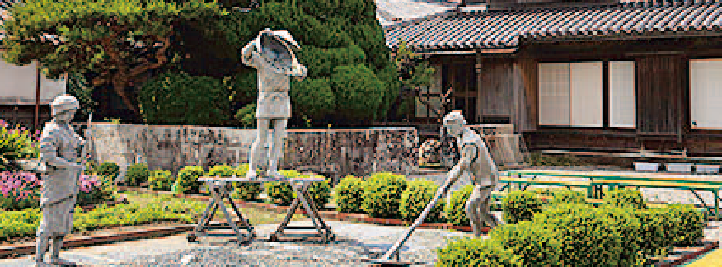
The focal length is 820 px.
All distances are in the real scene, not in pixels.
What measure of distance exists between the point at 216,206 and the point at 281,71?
6.36 ft

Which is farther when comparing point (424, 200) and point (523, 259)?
point (424, 200)

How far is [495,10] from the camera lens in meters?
24.9

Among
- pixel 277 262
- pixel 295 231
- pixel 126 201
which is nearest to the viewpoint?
pixel 277 262

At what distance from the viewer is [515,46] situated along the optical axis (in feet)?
70.4

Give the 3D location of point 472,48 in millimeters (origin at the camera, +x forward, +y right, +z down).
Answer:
(21995, 3060, -2312)

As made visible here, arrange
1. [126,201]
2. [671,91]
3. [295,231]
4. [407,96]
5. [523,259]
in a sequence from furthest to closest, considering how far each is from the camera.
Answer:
[407,96] > [671,91] > [126,201] > [295,231] > [523,259]

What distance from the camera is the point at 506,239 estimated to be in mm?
6562

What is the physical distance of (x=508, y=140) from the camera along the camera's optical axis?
22.2 m

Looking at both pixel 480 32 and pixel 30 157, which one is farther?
pixel 480 32

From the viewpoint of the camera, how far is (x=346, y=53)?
1858 centimetres

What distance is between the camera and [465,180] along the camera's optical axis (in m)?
15.3

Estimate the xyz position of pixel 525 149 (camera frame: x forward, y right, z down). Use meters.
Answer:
(22.76, 4.66, 0.44)

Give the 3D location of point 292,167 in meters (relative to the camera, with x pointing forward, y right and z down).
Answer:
(17.23, -1.39, 0.70)

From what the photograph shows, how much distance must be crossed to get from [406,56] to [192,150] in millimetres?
7417

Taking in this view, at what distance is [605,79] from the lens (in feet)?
71.5

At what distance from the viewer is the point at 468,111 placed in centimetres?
2393

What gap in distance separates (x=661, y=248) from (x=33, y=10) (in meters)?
14.5

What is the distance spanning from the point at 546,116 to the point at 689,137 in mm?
4140

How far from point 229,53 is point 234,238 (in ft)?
31.1

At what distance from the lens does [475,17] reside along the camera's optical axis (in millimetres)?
24867

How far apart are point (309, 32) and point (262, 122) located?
8.29m

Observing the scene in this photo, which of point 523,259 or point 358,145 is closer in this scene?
point 523,259
